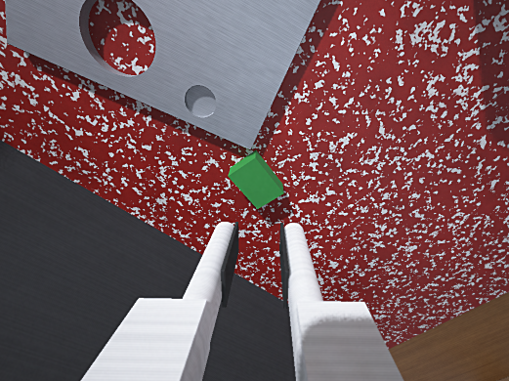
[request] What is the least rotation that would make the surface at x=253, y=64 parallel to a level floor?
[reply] 0°.
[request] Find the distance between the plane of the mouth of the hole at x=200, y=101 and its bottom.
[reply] 0.5 centimetres.
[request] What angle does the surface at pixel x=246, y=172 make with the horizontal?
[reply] 1°.
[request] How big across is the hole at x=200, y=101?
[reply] 2.5 centimetres.
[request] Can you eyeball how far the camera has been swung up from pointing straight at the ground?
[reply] 31°.
